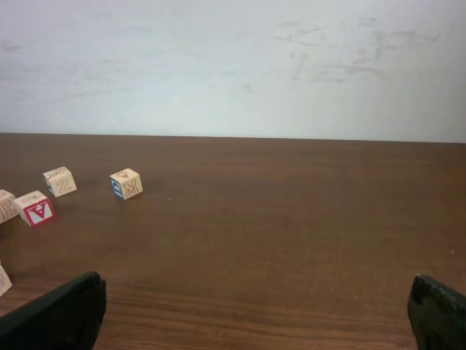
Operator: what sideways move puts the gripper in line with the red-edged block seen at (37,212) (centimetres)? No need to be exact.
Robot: Roughly 28 cm left.
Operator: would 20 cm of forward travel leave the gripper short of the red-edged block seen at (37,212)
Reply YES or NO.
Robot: YES
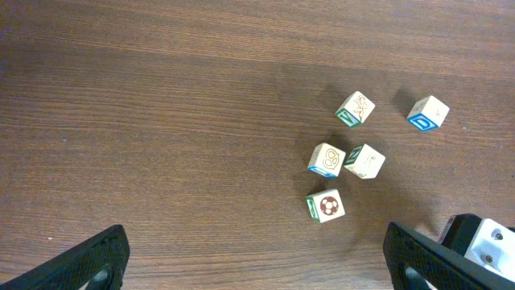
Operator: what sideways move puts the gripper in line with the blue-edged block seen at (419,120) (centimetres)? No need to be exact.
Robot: Roughly 21 cm right.
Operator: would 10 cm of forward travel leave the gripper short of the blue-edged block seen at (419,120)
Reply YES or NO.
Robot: YES
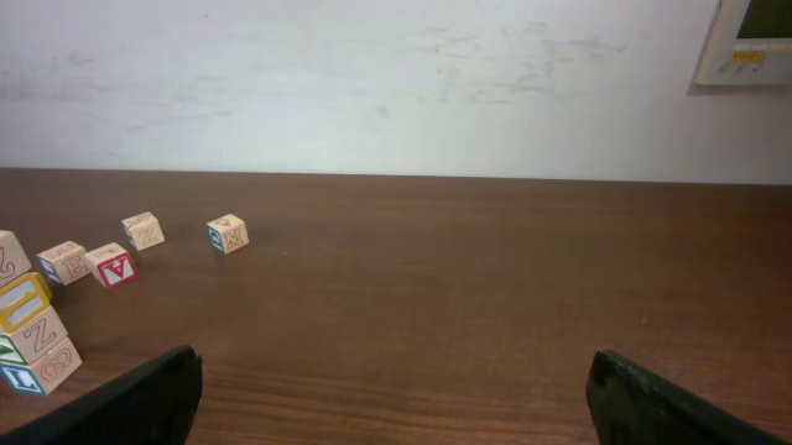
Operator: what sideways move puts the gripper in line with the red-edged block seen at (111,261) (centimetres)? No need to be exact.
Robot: Roughly 28 cm left.
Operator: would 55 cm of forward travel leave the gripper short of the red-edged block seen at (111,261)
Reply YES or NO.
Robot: NO
